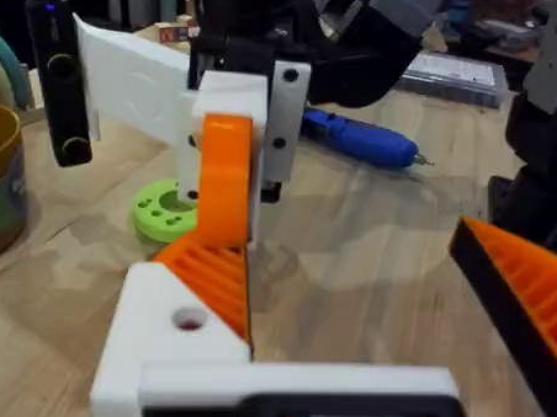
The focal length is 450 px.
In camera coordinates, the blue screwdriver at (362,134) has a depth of 56.6 centimeters.
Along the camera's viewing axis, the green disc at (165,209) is 44.2 centimeters out.
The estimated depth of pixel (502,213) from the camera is 46.8 centimeters.
